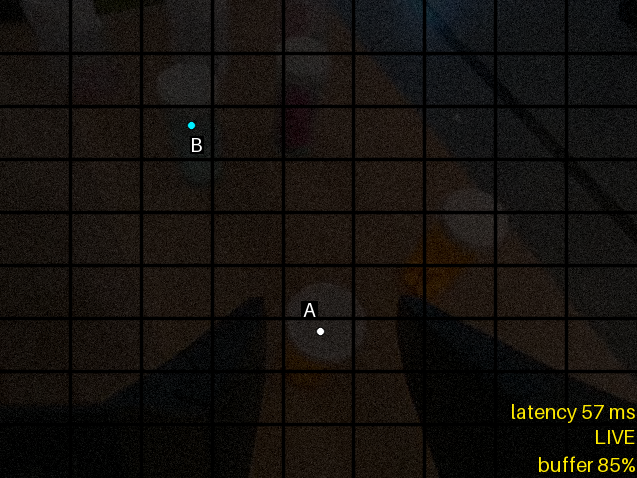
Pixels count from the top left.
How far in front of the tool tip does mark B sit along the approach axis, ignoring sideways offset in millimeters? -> 97 millimeters.
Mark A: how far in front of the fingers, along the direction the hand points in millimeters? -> 22 millimeters.
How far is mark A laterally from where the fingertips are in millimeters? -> 3 millimeters left.
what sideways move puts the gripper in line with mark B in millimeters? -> 57 millimeters left.
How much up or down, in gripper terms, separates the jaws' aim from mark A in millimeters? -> 20 millimeters down.
